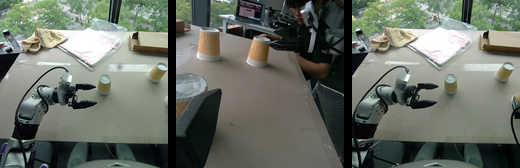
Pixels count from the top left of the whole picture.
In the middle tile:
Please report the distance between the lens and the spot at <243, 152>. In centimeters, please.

~18.1 cm.

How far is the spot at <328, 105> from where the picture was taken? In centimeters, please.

~8.3 cm.

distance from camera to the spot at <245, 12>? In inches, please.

~44.3 in.

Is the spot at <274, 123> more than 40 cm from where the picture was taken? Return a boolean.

False

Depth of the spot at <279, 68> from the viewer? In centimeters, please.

~46.2 cm.

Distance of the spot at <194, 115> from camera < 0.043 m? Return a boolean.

False

